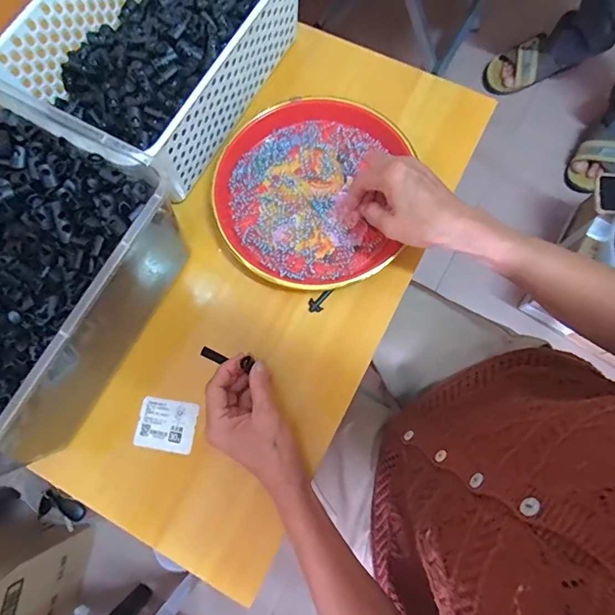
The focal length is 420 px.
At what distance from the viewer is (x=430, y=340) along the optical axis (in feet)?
1.543

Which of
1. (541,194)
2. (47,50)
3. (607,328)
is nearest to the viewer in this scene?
(607,328)

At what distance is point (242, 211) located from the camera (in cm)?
46.9

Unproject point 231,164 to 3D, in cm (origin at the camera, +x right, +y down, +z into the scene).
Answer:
(-8.5, -16.2, 47.7)

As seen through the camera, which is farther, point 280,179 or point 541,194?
point 541,194

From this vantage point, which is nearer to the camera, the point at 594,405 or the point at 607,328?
the point at 594,405

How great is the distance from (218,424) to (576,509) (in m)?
0.261

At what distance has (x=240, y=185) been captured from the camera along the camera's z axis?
0.474m

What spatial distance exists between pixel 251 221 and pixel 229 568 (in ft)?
1.153

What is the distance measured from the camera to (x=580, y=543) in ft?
0.702

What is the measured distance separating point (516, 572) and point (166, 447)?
1.040 ft

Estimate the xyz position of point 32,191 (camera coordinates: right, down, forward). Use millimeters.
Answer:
(-244, -103, 375)

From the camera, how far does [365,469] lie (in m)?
0.462

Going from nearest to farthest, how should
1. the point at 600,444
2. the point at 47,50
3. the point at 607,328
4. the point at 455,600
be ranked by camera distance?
1. the point at 600,444
2. the point at 455,600
3. the point at 607,328
4. the point at 47,50

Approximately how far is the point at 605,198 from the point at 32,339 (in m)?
0.960

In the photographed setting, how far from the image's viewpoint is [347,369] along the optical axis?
441mm

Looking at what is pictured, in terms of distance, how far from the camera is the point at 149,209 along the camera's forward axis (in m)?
0.325

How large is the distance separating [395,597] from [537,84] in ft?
3.770

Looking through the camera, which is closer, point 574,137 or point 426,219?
point 426,219

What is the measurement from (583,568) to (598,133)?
1.098 metres

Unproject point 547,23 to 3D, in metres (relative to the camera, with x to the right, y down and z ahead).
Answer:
(0.615, -0.729, 1.084)

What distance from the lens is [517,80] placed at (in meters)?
1.048

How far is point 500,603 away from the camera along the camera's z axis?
0.229 metres
